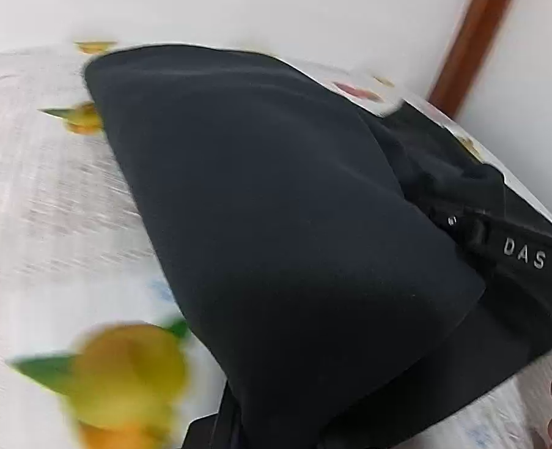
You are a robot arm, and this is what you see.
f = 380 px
pixel (43, 311) vs pixel (530, 115) farther: pixel (530, 115)
estimated depth of pixel (48, 10): 15.0 inches
farther-by pixel (46, 101) vs pixel (280, 391): 7.4 inches
